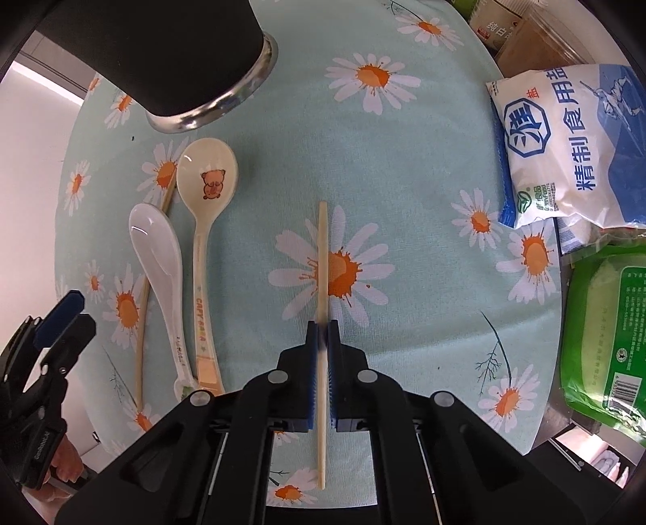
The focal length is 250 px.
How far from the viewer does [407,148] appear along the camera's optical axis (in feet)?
0.411

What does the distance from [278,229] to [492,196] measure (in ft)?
0.428

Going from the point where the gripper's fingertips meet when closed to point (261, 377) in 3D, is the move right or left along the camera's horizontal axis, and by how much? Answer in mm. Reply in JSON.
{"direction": "left", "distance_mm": 21}

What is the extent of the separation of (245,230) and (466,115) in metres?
0.160

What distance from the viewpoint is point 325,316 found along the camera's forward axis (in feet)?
0.413

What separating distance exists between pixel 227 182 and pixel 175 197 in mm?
44

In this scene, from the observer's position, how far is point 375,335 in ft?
0.419

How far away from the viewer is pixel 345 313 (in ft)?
0.423

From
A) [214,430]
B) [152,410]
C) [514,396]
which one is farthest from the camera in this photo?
[152,410]

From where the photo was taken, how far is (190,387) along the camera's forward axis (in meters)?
0.132

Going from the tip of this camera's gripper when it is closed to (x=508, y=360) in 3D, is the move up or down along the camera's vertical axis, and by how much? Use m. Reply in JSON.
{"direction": "down", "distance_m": 0.025}

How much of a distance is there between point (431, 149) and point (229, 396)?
0.516ft

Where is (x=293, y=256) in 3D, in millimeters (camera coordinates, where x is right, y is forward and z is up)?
(-14, 131, 6)

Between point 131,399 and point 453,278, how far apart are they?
261 mm

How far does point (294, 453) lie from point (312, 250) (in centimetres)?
13.4

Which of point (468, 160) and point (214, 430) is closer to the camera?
point (214, 430)

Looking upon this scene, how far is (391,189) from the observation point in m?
0.126

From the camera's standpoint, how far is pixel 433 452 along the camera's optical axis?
5.3 cm

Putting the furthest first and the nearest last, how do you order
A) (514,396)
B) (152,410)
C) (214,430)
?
(152,410), (514,396), (214,430)

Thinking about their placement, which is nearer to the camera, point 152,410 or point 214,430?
point 214,430

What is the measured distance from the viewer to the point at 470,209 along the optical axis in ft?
0.402

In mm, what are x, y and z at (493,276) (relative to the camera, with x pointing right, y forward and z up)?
(103, 121, -5)

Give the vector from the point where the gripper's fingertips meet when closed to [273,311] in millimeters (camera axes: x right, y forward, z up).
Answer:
(-27, 3, 13)

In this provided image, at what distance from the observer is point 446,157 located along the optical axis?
12.3 cm

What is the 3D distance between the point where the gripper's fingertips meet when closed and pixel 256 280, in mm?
47

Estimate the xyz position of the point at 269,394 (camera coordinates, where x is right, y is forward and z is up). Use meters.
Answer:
(-0.016, 0.068, -0.039)

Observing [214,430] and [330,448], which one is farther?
[330,448]
